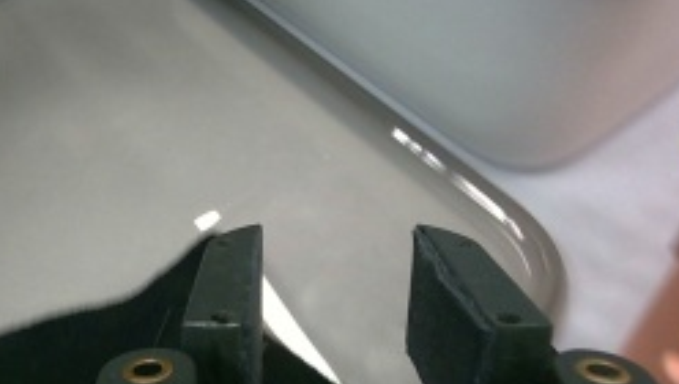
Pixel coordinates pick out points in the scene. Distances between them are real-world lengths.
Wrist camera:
<question>What distance is there between the spot at pixel 428,97 and the spot at pixel 121,83? Round it. Answer in a sentence.</question>
<answer>The distance from the spot at pixel 428,97 to the spot at pixel 121,83 is 13 centimetres.</answer>
<question>Give me the range from the camera to the spot at pixel 121,83. Round it. Answer in a sentence.</question>
<answer>The spot at pixel 121,83 is at a depth of 26 centimetres.</answer>
<question>Where along the depth axis is the spot at pixel 431,4, counting from the camera? Round it. Answer in a sentence.</question>
<answer>The scene depth at the spot at pixel 431,4 is 19 centimetres.</answer>
<question>Now determine: the spot at pixel 368,56 or the spot at pixel 198,322, which is farther from the camera? Answer in a sentence.</question>
<answer>For the spot at pixel 368,56 versus the spot at pixel 198,322, the deeper object is the spot at pixel 368,56.</answer>
